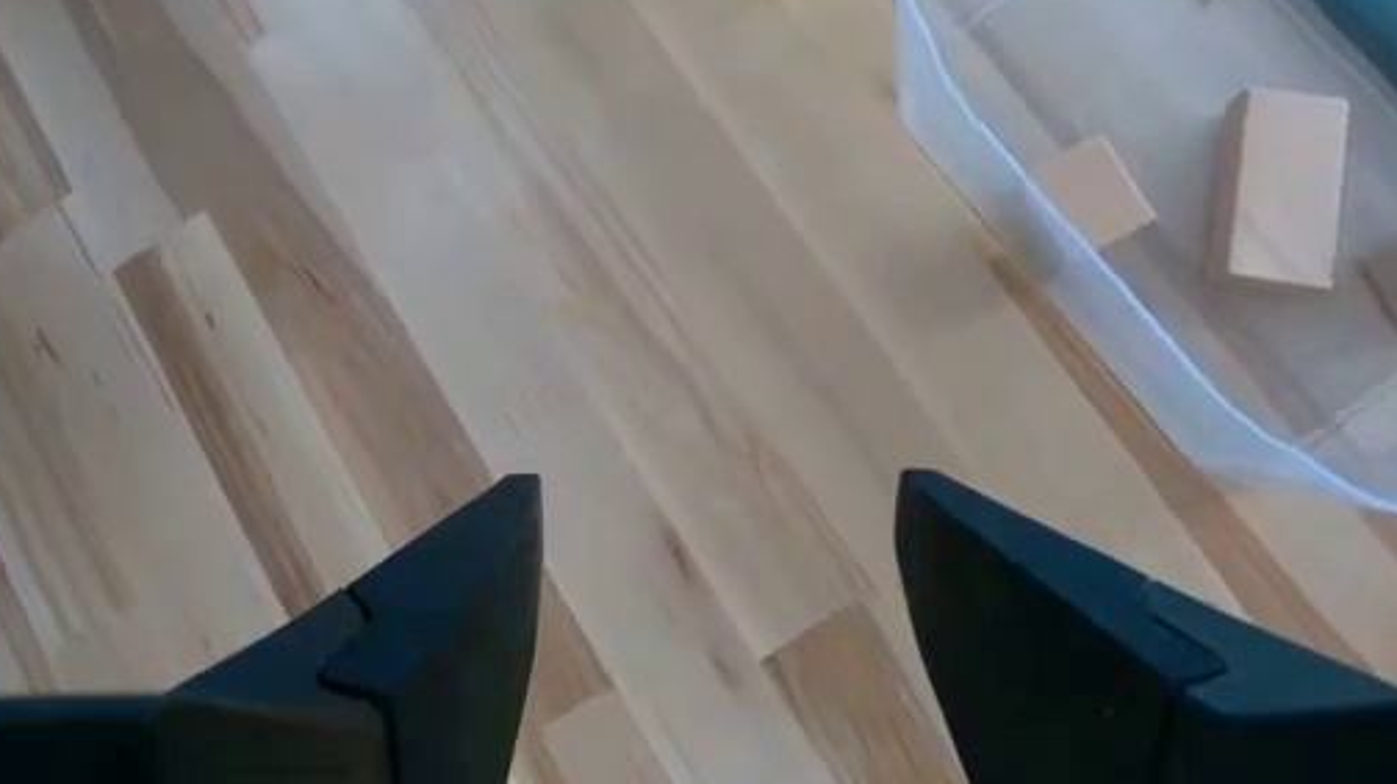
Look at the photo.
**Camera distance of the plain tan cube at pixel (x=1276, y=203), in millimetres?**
274

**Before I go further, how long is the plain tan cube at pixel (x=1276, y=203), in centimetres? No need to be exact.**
6

